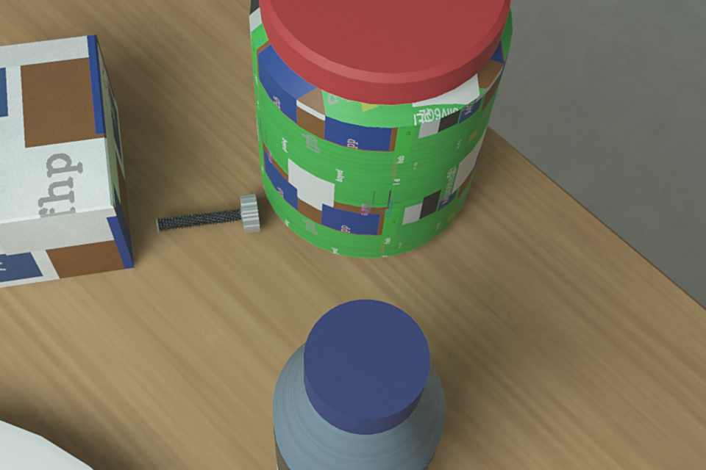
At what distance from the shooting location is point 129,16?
1.459ft

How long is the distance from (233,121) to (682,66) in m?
1.026

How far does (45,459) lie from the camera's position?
0.341 metres

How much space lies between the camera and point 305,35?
0.986 ft

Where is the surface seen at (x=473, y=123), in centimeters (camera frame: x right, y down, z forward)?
(3.8, -3.5, 33.4)

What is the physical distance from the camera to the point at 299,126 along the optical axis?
1.072 feet

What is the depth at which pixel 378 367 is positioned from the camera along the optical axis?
250 mm

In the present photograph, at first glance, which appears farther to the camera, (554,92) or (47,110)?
(554,92)

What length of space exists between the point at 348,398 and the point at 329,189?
0.388 ft

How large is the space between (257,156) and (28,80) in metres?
0.092

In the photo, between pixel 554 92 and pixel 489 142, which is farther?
pixel 554 92

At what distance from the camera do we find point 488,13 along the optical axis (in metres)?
0.307

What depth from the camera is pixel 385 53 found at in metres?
0.299

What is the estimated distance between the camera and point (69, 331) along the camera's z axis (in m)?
0.382

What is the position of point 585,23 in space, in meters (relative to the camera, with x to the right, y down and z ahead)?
(0.296, -0.270, 1.350)

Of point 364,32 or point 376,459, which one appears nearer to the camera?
point 376,459
